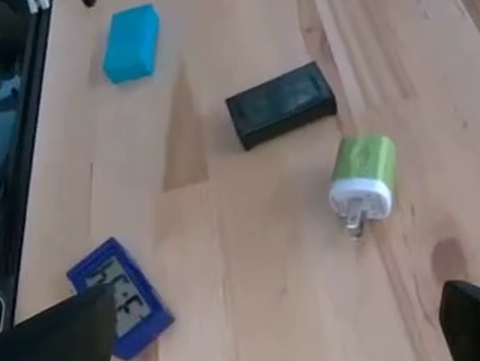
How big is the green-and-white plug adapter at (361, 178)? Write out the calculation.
Physical size ≈ 5.0 cm
Endpoints: (360, 234), (363, 137)
Size in the image = sqrt((363 - 360)^2 + (234 - 137)^2) = 97 px
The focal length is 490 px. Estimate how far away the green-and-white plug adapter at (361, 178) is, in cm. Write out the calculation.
Depth = focal length * physical size / size in the image = 490 * 5.0 / 97 = 25.3 cm
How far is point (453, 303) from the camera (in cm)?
10.2
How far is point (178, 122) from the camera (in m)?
0.334
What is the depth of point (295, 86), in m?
0.297
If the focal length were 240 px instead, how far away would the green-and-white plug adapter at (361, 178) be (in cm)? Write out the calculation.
Depth = focal length * physical size / size in the image = 240 * 5.0 / 97 = 12.4 cm
